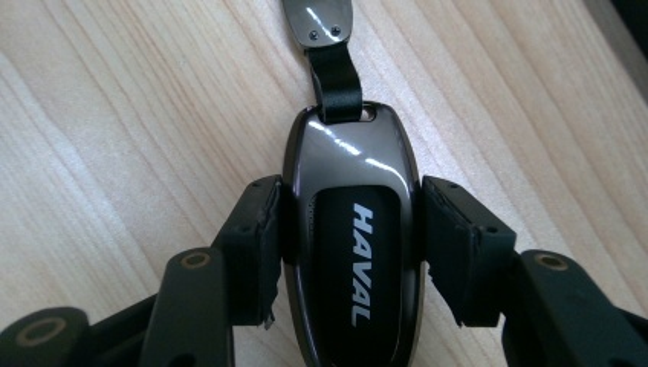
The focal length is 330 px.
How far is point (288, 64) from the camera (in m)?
0.108
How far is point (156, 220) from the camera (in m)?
0.109
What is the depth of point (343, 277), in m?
0.084
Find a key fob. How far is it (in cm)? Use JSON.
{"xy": [352, 259], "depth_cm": 8.3}
